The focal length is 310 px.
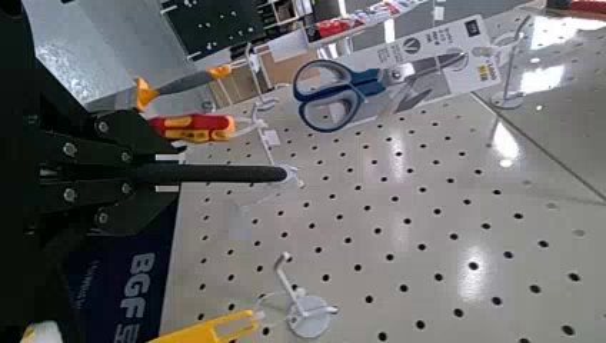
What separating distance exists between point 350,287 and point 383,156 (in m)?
0.158

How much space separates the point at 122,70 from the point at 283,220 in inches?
108.32

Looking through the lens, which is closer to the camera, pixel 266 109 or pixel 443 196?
pixel 443 196

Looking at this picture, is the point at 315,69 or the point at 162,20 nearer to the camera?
the point at 315,69

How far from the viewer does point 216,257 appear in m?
0.311

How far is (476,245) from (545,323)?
0.067 metres

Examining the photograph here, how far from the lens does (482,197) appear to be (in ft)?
0.930

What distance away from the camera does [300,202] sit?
334mm

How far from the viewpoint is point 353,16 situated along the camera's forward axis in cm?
42.8

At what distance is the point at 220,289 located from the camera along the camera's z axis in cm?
28.5

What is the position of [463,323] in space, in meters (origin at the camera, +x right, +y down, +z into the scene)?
(0.113, 0.107, 0.217)

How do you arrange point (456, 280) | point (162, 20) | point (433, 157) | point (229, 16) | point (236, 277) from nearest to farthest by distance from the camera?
1. point (456, 280)
2. point (236, 277)
3. point (433, 157)
4. point (162, 20)
5. point (229, 16)

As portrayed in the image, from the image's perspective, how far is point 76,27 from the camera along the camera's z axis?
6.804 feet

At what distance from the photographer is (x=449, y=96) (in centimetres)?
30.3

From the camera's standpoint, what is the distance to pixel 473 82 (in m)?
0.303

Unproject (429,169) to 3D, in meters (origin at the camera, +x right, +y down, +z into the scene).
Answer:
(0.130, -0.004, 0.322)

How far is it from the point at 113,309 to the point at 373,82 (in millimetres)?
394

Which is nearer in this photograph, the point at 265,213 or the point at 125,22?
the point at 265,213

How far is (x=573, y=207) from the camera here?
0.840ft

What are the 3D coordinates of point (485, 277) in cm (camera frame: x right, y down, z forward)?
(13.8, 8.0, 23.5)

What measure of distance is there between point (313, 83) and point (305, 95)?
0.018 meters

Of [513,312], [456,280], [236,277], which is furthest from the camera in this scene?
[236,277]

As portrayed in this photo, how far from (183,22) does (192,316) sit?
468.0 centimetres
